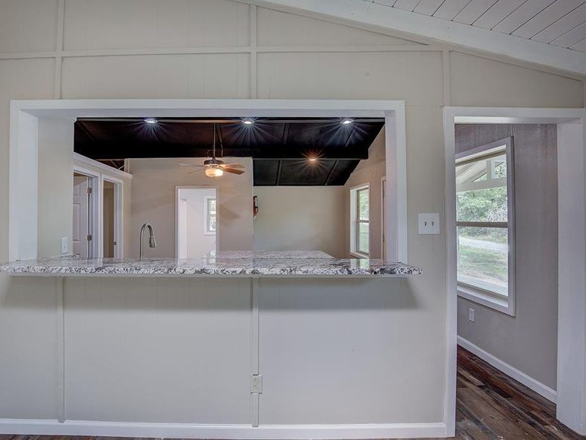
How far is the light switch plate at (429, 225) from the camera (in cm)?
176.3
